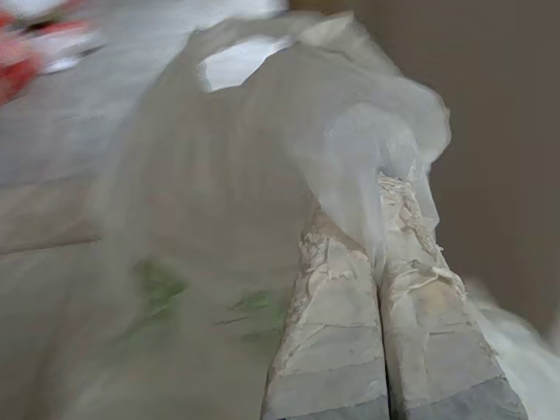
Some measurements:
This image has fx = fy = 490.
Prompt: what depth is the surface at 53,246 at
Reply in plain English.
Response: The surface at 53,246 sits about 1.19m away.

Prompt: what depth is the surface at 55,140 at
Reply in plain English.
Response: The surface at 55,140 sits about 1.52m away.

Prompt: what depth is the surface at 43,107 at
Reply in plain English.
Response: The surface at 43,107 sits about 1.67m away.

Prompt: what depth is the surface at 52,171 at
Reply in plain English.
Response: The surface at 52,171 sits about 1.41m away.

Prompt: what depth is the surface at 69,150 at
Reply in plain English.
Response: The surface at 69,150 sits about 1.47m away.

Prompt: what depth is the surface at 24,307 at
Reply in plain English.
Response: The surface at 24,307 sits about 1.07m away.

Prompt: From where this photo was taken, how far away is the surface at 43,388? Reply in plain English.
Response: I'd say 0.92m.

